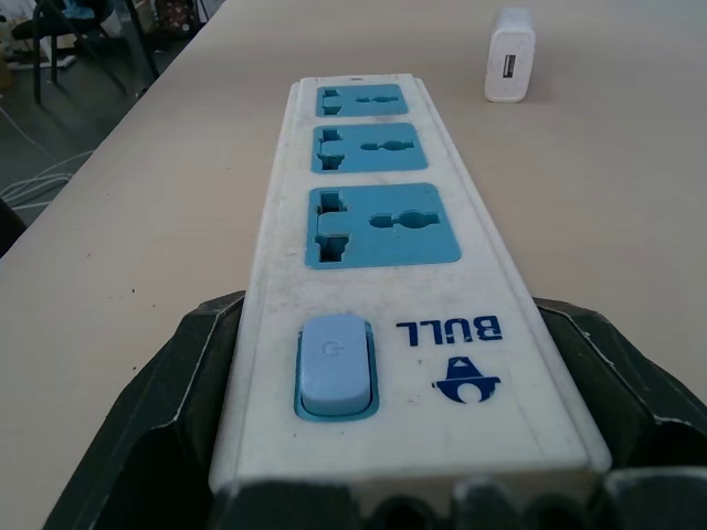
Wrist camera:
What's the camera-distance offset of point (435, 244) beyond point (414, 362)?
A) 4 centimeters
B) 2 centimeters
Answer: B
the depth at point (232, 314)?
A) 16 centimeters
B) 8 centimeters
Answer: B
Let me know the depth of point (278, 325).
A) 17 centimeters
B) 8 centimeters
C) 4 centimeters
D) 36 centimeters
Answer: B
When you look at this picture and think about how far things are from the camera, which would you say is nearer, point (484, 342) or point (294, 246)?
A) point (294, 246)
B) point (484, 342)
Answer: B
Tell me how far into the scene point (355, 428) sits, measured from the camera.
A) 13 centimeters
B) 18 centimeters
C) 6 centimeters
D) 9 centimeters
Answer: C
Estimate, in the real 3D scene, the distance from point (435, 244) to point (232, 314).
A) 3 centimeters
B) 4 centimeters
C) 2 centimeters
Answer: B
